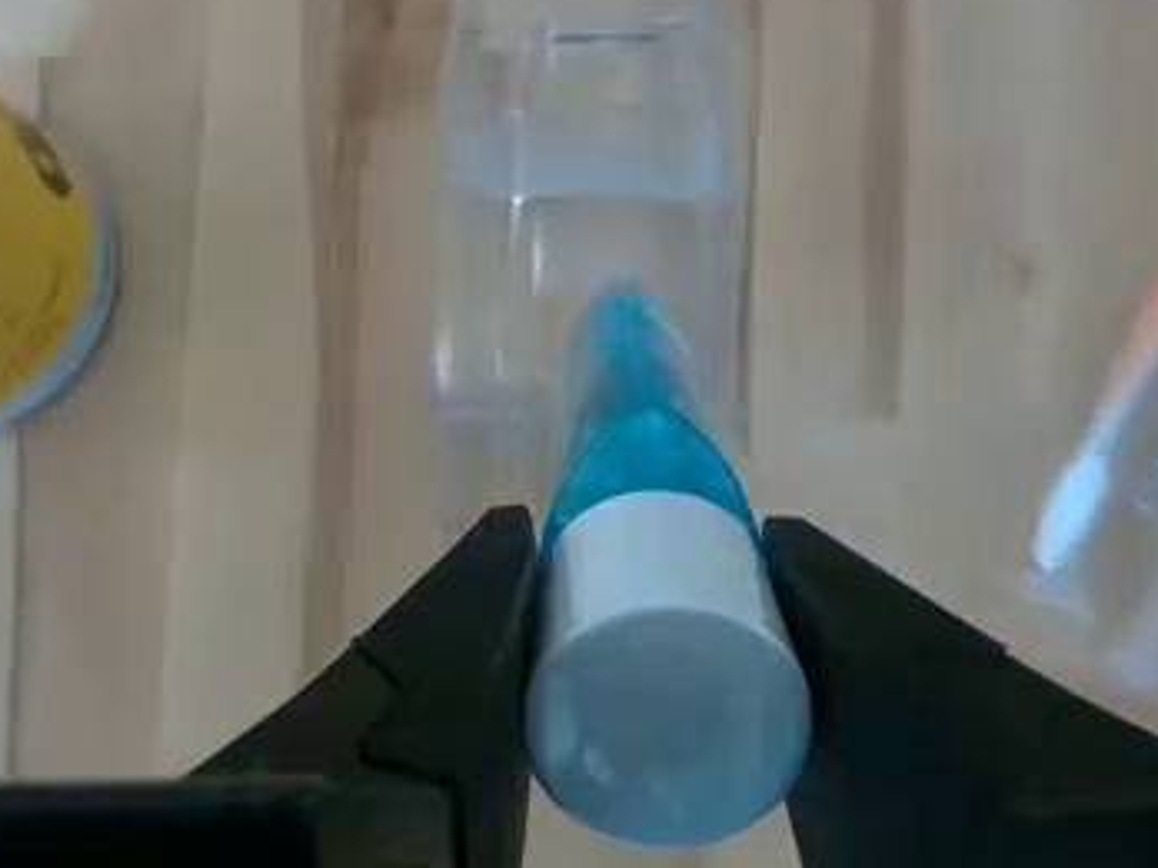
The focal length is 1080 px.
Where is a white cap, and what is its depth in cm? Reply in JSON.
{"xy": [663, 683], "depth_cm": 8.0}
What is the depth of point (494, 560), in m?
0.093
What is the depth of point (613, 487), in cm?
10.0
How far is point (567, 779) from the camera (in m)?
0.083
